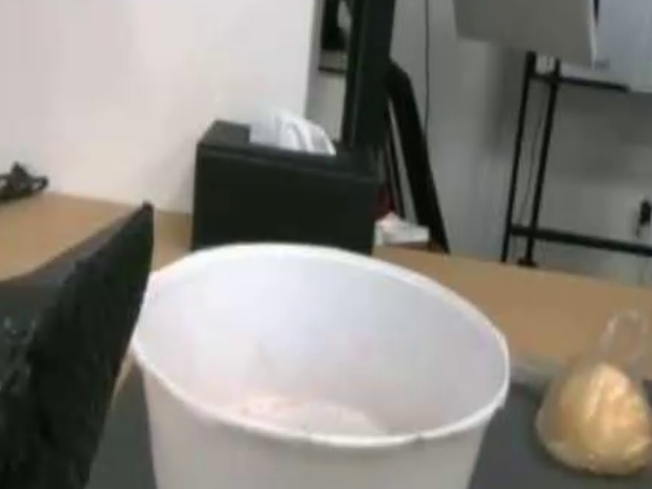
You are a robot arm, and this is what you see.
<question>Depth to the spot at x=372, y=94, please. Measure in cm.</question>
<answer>101.1</answer>
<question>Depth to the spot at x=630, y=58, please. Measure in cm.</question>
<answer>285.5</answer>
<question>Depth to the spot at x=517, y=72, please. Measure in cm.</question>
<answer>301.2</answer>
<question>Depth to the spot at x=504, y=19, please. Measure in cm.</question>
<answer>200.0</answer>
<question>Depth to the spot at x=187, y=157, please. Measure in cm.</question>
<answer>89.8</answer>
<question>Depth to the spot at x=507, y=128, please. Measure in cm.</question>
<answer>306.9</answer>
